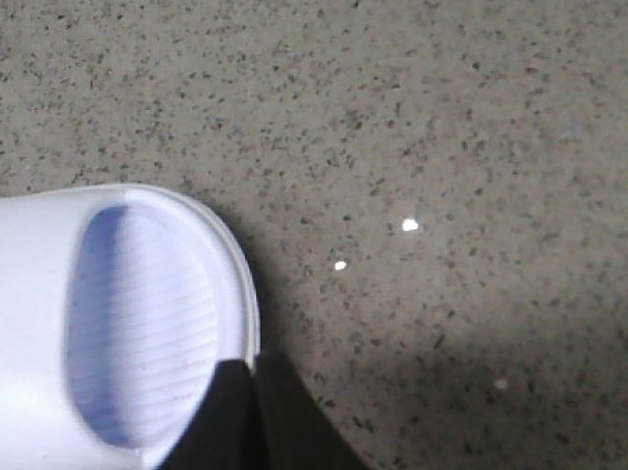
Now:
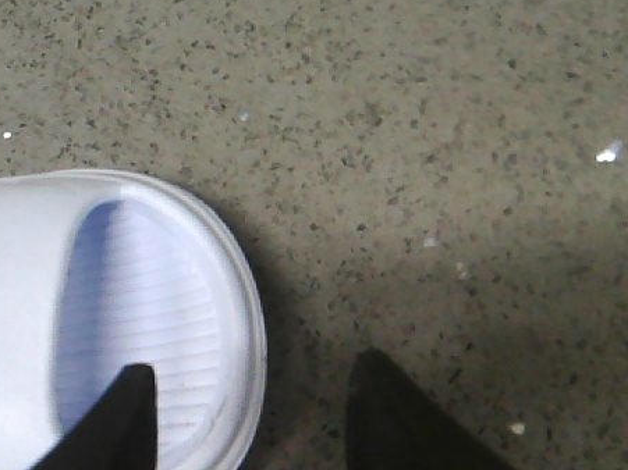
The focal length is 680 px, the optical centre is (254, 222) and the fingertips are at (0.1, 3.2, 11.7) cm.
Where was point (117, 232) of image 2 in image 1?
[125, 236]
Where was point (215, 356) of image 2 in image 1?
[214, 339]
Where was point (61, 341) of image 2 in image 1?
[74, 336]
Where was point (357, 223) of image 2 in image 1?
[343, 214]
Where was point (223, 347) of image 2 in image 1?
[222, 330]
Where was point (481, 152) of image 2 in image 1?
[452, 143]
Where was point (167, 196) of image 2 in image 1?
[169, 199]
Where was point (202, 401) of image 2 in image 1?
[202, 374]
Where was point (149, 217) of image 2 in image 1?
[154, 219]
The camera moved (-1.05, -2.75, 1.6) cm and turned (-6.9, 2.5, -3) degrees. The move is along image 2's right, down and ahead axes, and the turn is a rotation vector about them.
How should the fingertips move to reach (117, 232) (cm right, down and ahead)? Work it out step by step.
Match in image 1: (125, 236)
Lens distortion: small
With the camera's turn undone = (125, 236) rotated by (6.9, -2.5, 3) degrees = (95, 146)
Parallax in y = 146 - 232 = -86 px
Pixels from centre = 146 - 222 = -76 px
Depth = (focal length · move down - pixels from centre · move ahead) / parallax = (680 · (-2.75) - (-76) · 1.6) / (-86) = (-1870 - (-121.6)) / (-86) = -1748.4 / (-86) = 20.3 cm
Right of the camera = (x - centre x) · depth / focal length = (117 - 254) · 20.3 / 680 = -4.1 cm
Down from the camera = (y - centre y) · depth / focal length = (232 - 222) · 20.3 / 680 = 0.3 cm
Offset = (right, down, depth) - fingertips = (-4.1, 0.3, 20.3) - (0.1, 3.2, 11.7) = (-4.2, -2.9, 8.6) cm
Would the fingertips close on that exact spot? no
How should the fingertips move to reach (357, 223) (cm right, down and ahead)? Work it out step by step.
Match in image 1: (343, 214)
Lens distortion: small
With the camera's turn undone = (343, 214) rotated by (6.9, -2.5, 3) degrees = (316, 136)
Parallax in y = 136 - 223 = -87 px
Pixels from centre = 136 - 222 = -86 px
Depth = (focal length · move down - pixels from centre · move ahead) / parallax = (680 · (-2.75) - (-86) · 1.6) / (-87) = (-1870 - (-137.6)) / (-87) = -1732.4 / (-87) = 19.9 cm
Right of the camera = (x - centre x) · depth / focal length = (357 - 254) · 19.9 / 680 = 3.0 cm
Down from the camera = (y - centre y) · depth / focal length = (223 - 222) · 19.9 / 680 = 0.0 cm
Offset = (right, down, depth) - fingertips = (3.0, 0.0, 19.9) - (0.1, 3.2, 11.7) = (2.9, -3.2, 8.2) cm
Would the fingertips close on that exact spot? no
